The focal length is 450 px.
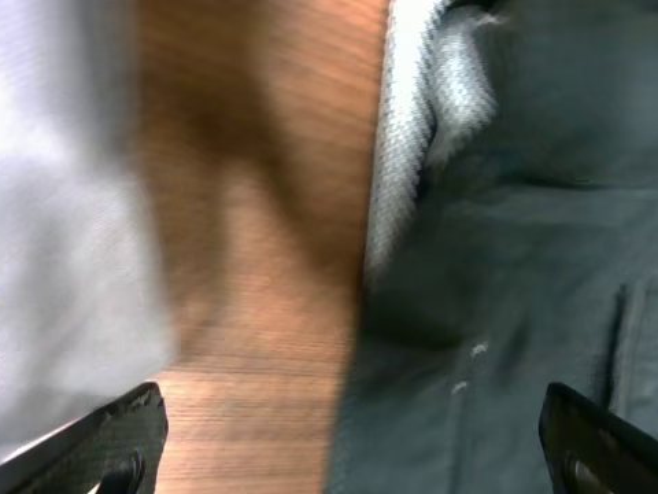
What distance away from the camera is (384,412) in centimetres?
13.7

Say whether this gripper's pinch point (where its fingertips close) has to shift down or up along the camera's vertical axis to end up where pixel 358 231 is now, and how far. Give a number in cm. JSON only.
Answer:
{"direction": "up", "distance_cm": 3.8}

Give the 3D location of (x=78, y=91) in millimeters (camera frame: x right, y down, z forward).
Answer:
(-49, -31, 91)

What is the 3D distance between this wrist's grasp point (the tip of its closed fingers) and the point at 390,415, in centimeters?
4.9

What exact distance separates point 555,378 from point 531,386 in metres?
0.011

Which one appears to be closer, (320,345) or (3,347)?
(3,347)

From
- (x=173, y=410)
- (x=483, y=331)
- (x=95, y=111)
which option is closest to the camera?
(x=95, y=111)

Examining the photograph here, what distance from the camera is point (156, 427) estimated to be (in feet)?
0.309

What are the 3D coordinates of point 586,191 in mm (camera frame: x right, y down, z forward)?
(81, -18, 135)

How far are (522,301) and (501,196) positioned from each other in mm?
37

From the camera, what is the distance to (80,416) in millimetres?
111

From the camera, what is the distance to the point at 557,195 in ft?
0.432

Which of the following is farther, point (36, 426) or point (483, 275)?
point (483, 275)

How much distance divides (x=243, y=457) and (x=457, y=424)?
69 millimetres

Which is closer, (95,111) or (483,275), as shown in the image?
(95,111)

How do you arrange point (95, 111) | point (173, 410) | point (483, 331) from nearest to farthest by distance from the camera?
point (95, 111), point (173, 410), point (483, 331)

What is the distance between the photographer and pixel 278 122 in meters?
0.103

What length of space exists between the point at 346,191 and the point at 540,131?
6.0cm

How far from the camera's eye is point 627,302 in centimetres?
15.5

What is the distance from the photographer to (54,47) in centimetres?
8.7

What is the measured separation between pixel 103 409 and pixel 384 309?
72 mm

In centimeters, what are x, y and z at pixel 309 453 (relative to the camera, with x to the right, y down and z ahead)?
(-0.6, 6.2, 13.4)

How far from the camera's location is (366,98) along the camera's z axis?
0.106m

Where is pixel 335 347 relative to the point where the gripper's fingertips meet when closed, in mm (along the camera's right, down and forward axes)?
(-3, -6, 30)

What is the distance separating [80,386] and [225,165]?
63mm

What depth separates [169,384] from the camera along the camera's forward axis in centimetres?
11.5

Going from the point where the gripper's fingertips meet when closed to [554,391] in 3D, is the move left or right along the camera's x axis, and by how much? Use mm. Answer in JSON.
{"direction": "right", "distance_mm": 41}
